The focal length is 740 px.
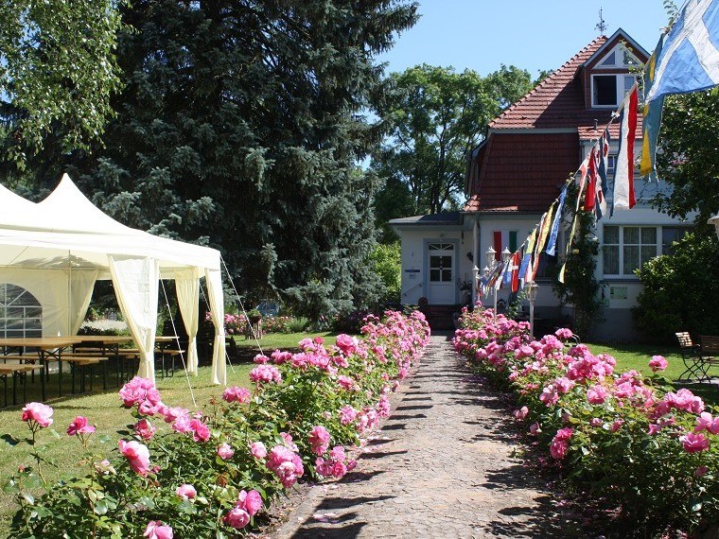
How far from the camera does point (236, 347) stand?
20566 mm

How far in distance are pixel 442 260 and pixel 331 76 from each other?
12566mm

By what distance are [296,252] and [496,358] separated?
823 centimetres

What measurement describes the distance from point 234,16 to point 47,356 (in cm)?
939

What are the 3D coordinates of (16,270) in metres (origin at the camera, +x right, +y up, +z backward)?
(-6.89, -0.03, -14.70)

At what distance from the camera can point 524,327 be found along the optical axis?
11674 mm

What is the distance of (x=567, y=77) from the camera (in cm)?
2518

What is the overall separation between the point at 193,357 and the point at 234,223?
157 inches

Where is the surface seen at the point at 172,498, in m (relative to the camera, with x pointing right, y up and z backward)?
(-0.89, -1.09, -3.49)

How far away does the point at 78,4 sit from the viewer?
412 inches

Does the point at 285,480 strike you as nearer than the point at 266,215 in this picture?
Yes

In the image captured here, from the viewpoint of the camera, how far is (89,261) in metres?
14.0

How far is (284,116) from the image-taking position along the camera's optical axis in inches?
685

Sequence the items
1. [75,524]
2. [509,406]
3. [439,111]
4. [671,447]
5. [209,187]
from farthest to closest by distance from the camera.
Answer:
[439,111]
[209,187]
[509,406]
[671,447]
[75,524]

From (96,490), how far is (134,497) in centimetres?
23

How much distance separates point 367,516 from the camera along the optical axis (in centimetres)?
494

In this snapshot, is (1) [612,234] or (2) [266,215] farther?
(1) [612,234]

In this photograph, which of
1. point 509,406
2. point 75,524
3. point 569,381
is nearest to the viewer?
point 75,524

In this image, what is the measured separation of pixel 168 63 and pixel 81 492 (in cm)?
1457

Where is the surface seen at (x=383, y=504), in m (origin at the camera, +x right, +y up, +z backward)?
(0.17, -1.66, -5.22)

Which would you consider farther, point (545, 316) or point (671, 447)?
point (545, 316)

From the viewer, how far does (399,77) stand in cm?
4396

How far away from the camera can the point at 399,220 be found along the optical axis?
28126 millimetres
